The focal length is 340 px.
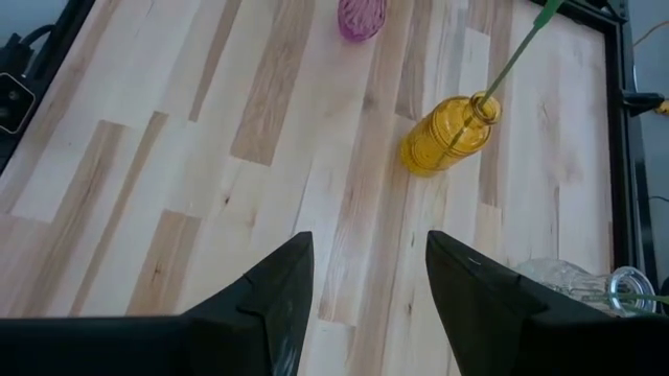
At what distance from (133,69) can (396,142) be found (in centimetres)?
31.0

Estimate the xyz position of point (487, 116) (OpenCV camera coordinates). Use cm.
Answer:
(13.9, -6.9, 31.2)

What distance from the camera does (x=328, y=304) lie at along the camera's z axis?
1.161ft

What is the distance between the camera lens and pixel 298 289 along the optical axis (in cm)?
7.9

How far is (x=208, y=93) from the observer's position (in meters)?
0.376

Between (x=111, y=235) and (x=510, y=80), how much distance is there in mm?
549

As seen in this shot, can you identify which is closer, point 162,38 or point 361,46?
point 162,38

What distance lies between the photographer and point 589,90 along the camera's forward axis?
21.31 inches

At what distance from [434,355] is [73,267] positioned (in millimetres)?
370

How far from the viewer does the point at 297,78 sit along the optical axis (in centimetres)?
40.9

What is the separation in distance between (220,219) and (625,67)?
675 millimetres

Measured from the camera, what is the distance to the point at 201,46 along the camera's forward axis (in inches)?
15.23

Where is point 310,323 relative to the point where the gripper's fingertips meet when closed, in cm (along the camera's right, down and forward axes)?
(-3.9, 11.8, 23.6)

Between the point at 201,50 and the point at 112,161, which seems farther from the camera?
the point at 201,50

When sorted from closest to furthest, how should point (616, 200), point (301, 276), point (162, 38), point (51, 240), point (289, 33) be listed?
point (301, 276)
point (51, 240)
point (162, 38)
point (289, 33)
point (616, 200)

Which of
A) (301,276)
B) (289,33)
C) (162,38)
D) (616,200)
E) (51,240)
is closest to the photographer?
(301,276)

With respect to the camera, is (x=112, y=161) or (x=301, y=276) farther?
(x=112, y=161)

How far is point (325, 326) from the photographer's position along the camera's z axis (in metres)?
0.348

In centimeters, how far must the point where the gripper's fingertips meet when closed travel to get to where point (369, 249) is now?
27.6

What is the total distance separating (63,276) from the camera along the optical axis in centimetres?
29.9

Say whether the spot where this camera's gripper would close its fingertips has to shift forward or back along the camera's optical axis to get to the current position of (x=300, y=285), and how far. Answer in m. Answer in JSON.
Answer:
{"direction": "back", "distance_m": 0.028}

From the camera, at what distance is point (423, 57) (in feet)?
1.538

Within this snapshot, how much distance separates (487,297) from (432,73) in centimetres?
44.9

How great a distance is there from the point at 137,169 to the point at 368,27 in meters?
0.308

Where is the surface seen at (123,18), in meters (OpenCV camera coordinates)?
(-0.239, -0.192, 0.371)

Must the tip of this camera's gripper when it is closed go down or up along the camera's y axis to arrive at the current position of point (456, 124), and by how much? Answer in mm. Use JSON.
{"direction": "up", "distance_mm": 83}

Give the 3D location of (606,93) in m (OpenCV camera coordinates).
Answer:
(0.444, -0.160, 0.550)
